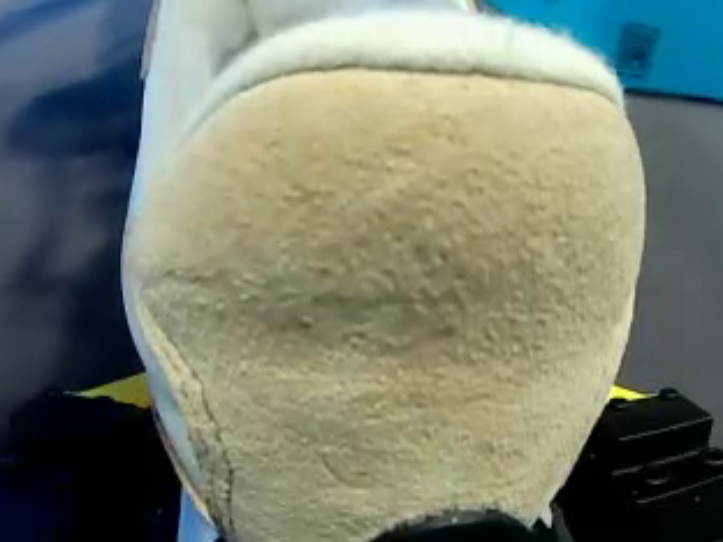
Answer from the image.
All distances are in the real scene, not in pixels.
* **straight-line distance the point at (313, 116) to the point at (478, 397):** 1.5 in
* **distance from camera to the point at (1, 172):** 8.2 in
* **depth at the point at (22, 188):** 7.9 in
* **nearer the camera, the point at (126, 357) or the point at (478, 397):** the point at (478, 397)
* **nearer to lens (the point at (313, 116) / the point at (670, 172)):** the point at (313, 116)
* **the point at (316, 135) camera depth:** 1.9 in
